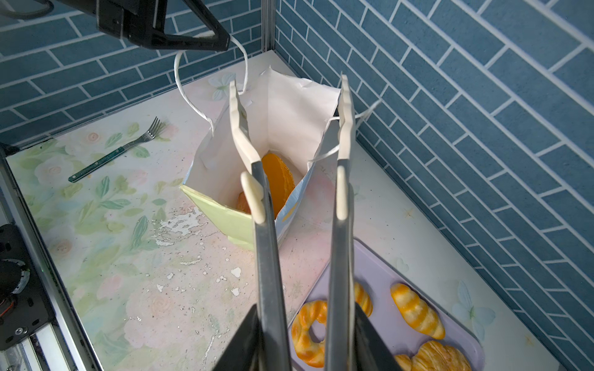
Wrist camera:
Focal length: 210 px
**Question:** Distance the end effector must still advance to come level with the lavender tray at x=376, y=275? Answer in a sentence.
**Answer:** The lavender tray at x=376, y=275 is 295 millimetres ahead.

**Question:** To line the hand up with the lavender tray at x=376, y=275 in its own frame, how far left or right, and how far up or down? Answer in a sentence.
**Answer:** Aligning the claw with the lavender tray at x=376, y=275 in the tool frame takes 177 millimetres to the right and 290 millimetres down.

